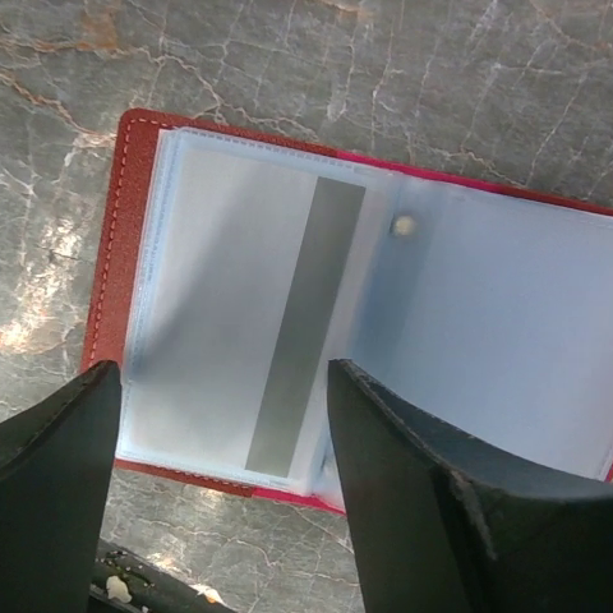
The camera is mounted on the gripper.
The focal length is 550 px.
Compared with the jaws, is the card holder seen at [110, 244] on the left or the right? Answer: Left.
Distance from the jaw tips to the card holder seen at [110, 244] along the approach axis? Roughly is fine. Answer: 3 cm.
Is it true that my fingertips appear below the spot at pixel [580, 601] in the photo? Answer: No.
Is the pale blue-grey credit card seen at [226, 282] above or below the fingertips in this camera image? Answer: Above.
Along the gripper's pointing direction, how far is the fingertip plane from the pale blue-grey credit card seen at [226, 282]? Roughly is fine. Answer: 2 cm.
